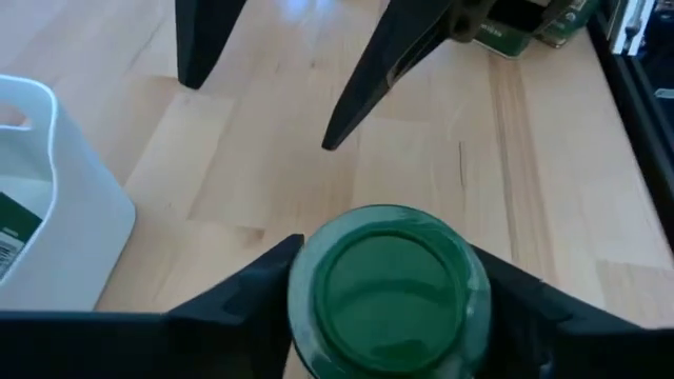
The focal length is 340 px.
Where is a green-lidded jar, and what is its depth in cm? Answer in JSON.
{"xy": [390, 295], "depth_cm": 7.1}
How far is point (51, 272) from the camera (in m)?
0.140
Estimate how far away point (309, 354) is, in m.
0.068
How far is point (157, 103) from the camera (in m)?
0.245
